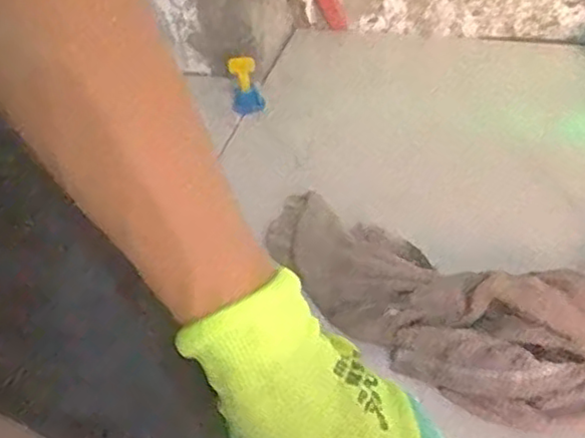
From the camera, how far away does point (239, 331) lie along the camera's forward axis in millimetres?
275

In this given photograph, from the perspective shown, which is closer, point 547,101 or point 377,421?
point 377,421

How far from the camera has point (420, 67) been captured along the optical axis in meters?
0.822

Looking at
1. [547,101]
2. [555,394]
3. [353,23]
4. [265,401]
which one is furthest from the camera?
[353,23]

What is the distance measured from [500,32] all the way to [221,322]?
626 millimetres

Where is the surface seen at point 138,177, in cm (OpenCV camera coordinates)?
(-6.0, -1.6, 27.7)

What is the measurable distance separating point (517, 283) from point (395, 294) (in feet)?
0.285

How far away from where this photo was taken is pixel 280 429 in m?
0.267

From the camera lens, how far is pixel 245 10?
0.742 m

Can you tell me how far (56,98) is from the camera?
279 mm

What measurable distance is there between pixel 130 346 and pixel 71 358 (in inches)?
1.58

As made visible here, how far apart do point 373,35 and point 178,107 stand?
0.582 meters

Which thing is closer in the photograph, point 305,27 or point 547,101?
point 547,101

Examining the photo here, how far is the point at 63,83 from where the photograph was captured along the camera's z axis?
276mm

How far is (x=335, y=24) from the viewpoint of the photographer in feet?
2.739

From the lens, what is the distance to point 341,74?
32.79 inches

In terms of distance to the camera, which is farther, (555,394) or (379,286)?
(379,286)

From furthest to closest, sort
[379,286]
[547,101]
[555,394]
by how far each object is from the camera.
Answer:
[547,101], [379,286], [555,394]

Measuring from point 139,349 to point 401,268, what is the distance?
0.677 feet

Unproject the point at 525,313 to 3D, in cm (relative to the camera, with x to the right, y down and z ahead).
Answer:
(15.3, 6.2, 43.7)

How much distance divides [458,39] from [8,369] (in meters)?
0.605

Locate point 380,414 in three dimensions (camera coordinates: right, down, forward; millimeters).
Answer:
(37, 82, 280)

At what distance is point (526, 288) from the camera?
0.452m
